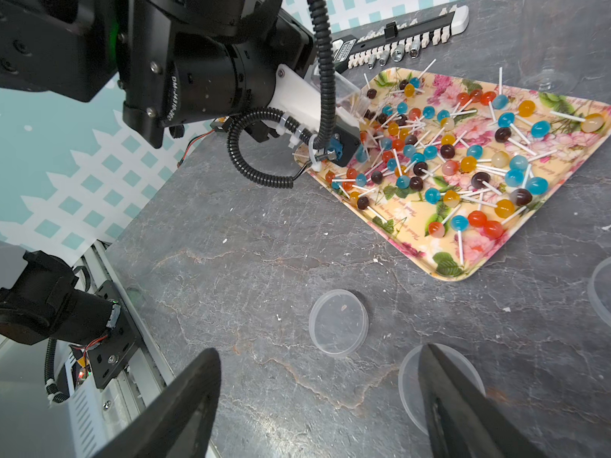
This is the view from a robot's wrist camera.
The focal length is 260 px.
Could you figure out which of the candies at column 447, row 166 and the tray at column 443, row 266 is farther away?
candies
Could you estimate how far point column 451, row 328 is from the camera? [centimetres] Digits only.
19.9
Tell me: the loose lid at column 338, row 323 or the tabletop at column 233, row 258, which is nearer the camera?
loose lid
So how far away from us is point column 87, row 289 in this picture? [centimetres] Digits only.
52.9
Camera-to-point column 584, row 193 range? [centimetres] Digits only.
20.0
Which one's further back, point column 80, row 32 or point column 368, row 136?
point column 368, row 136
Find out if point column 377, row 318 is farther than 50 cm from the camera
no
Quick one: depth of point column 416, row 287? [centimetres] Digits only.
22.8
